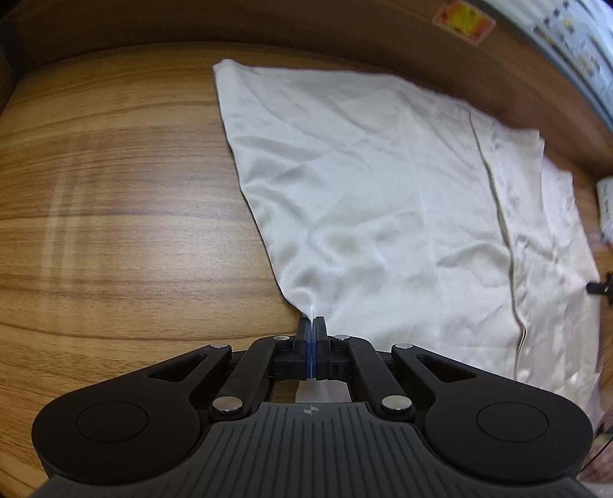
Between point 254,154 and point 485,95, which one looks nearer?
point 254,154

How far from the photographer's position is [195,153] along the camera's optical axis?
0.190 metres

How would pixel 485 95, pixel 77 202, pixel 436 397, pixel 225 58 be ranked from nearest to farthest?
1. pixel 436 397
2. pixel 77 202
3. pixel 225 58
4. pixel 485 95

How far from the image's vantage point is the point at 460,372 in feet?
0.252

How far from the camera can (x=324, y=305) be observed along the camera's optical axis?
190 millimetres

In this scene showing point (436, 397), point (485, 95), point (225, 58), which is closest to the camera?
point (436, 397)

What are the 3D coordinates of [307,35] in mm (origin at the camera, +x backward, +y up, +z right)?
(-230, 232, 0)

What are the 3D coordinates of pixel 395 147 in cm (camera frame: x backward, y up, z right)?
(-24.3, 10.5, 8.0)

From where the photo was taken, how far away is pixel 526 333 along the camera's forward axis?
0.771ft

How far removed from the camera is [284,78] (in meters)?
0.229

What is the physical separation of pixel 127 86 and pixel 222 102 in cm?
9.7

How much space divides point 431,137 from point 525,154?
0.575ft

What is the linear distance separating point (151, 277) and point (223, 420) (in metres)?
0.135

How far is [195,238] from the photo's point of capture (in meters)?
0.178

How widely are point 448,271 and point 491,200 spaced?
0.395 ft

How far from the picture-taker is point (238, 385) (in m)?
0.072

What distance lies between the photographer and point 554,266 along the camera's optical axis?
290mm

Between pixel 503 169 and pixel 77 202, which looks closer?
pixel 77 202

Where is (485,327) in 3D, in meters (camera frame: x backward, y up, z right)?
(-0.224, -0.059, 0.162)

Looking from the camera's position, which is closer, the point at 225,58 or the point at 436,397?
the point at 436,397

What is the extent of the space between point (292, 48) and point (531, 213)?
35.0cm

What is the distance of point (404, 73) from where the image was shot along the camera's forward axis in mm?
274

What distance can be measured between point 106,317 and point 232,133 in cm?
16.0
